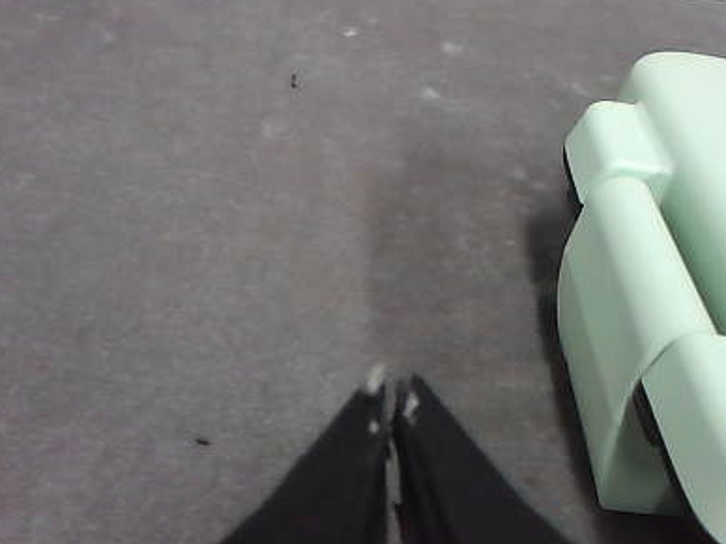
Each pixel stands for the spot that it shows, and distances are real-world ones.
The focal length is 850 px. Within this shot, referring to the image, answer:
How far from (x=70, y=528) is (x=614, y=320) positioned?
0.514ft

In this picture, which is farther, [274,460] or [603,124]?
[603,124]

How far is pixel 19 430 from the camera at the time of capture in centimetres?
25.2

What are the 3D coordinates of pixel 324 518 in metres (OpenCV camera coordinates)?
(-0.004, 0.024, 0.085)

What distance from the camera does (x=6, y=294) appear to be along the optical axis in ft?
0.962

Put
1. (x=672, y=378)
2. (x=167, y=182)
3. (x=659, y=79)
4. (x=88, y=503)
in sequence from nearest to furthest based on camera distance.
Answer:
(x=672, y=378) < (x=88, y=503) < (x=659, y=79) < (x=167, y=182)

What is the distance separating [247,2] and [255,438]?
34.3 cm

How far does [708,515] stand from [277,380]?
0.465 feet

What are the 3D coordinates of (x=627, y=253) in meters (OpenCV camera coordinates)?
(0.077, -0.005, 0.245)

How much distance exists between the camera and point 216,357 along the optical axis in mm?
285

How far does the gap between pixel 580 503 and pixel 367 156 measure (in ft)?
0.646

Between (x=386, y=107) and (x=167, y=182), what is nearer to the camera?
(x=167, y=182)

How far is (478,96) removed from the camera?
1.547ft

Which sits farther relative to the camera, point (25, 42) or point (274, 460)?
point (25, 42)

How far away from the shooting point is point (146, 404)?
26.6 cm

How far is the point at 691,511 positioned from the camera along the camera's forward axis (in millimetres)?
189

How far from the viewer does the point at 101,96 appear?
0.405 meters

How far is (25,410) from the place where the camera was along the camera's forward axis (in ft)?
0.848

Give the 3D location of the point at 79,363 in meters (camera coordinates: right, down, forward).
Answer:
(-0.089, 0.028, 0.275)

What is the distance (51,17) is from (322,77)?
0.150m

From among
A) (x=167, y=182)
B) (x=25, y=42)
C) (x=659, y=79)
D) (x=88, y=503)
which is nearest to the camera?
(x=88, y=503)

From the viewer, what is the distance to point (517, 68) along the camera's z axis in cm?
51.2

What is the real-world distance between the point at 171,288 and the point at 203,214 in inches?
1.85
